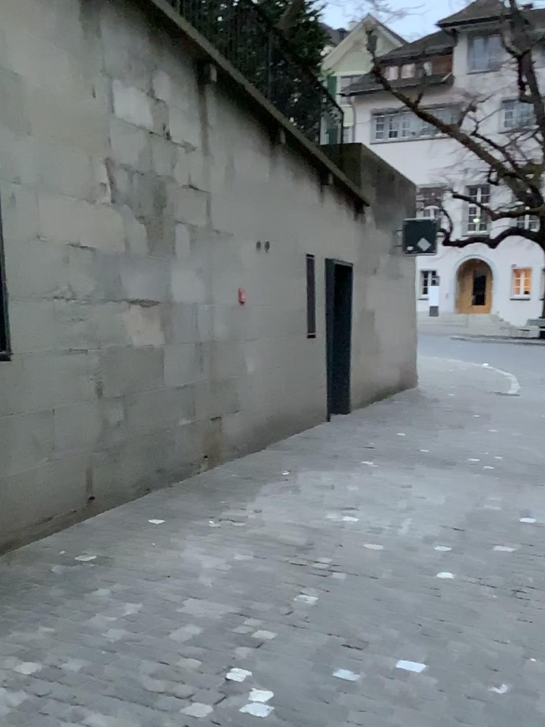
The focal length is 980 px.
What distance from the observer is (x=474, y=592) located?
4.49 meters

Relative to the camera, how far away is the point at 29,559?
184 inches

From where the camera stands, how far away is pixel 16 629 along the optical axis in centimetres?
374

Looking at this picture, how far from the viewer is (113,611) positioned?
4.00 metres

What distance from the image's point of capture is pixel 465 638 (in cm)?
386

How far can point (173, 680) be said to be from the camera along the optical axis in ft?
10.8

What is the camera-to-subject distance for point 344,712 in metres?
3.10

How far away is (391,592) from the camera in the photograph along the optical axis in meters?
4.45

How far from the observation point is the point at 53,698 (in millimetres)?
3108
